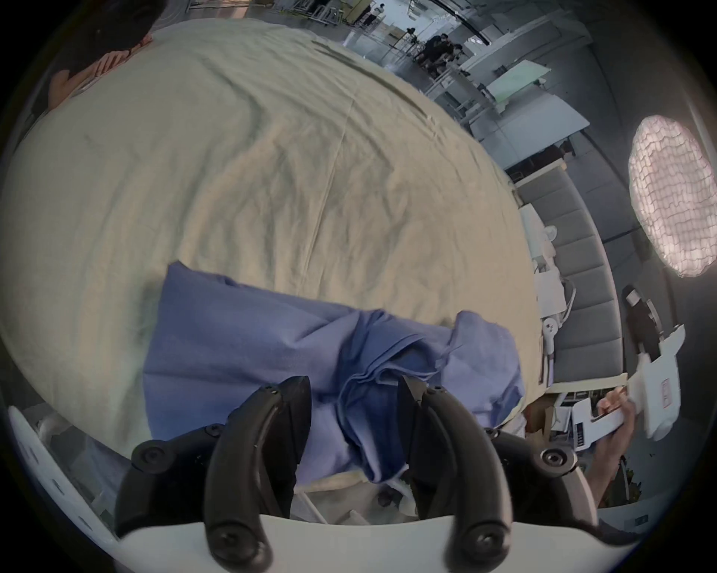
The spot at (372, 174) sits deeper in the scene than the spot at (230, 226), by 11 cm.
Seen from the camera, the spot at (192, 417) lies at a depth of 10 cm.
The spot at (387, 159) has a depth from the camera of 29 cm.
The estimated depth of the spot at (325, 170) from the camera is 22 cm.
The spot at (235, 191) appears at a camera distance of 16 cm.
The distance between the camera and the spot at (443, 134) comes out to 50 cm.
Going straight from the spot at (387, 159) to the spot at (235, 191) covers 23 cm.
